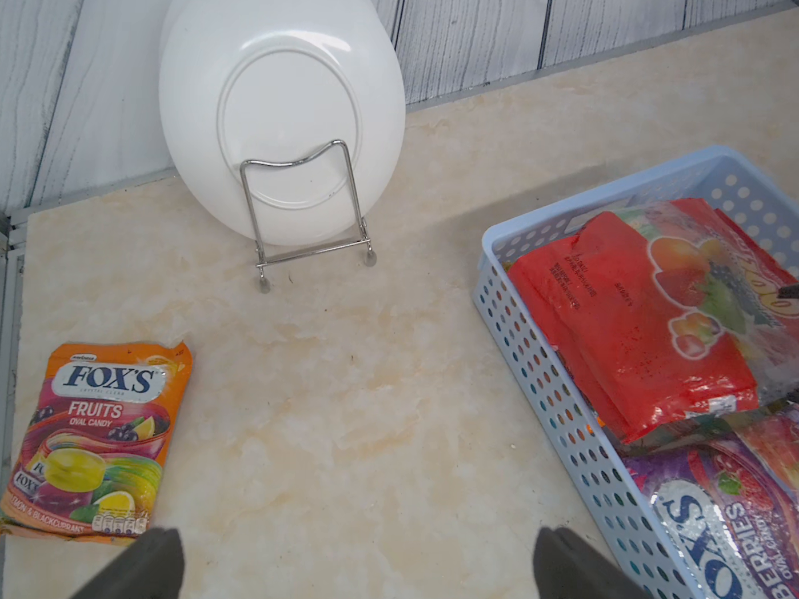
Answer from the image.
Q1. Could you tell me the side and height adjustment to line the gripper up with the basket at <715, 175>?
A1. Right by 0.331 m / up by 0.042 m

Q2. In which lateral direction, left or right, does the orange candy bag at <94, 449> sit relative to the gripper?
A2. Left

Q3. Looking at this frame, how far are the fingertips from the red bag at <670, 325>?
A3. About 0.246 m

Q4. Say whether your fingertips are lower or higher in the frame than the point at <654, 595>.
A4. Higher

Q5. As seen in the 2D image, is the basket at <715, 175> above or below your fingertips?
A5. Above

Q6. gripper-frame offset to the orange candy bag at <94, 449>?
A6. Left by 0.203 m / down by 0.139 m / forward by 0.171 m

